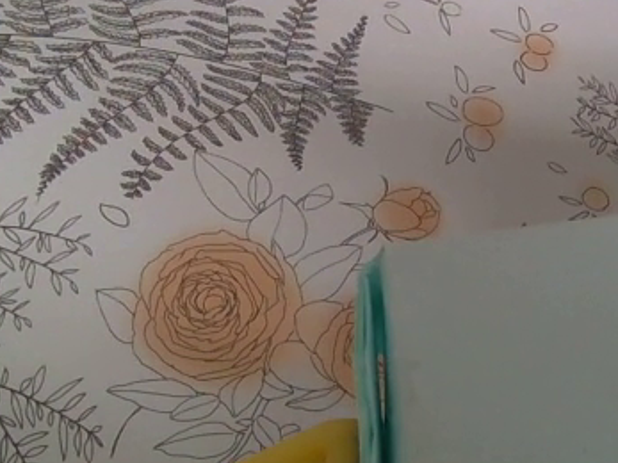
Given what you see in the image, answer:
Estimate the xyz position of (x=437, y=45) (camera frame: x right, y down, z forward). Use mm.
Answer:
(42, -60, 220)

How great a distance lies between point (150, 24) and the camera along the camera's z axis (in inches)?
8.42

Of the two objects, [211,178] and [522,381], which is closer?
[522,381]

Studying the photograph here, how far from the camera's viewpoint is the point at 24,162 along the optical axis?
0.626ft

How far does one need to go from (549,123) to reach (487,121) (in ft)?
0.067

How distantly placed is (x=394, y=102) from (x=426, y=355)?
155 millimetres

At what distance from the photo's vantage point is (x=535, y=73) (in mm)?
218

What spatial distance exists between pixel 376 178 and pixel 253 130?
0.124 ft

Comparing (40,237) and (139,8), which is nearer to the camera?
(40,237)

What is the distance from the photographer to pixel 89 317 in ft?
0.571

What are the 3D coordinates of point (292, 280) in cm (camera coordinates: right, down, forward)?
(-0.4, 1.3, 18.2)

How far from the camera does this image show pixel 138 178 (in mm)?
191

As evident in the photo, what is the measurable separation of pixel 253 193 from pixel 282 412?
0.194ft

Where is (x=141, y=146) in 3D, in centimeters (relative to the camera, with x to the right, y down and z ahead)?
(-4.6, -2.3, 19.6)

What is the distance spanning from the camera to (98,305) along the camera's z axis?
0.576 ft

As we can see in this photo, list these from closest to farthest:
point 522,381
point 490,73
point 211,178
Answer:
1. point 522,381
2. point 211,178
3. point 490,73

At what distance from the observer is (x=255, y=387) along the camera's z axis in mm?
170

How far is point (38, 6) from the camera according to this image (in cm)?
21.4

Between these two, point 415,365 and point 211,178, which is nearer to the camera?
point 415,365

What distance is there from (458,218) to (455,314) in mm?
132

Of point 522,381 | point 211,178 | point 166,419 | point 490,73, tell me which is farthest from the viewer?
point 490,73

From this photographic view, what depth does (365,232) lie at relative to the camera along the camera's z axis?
0.621 feet
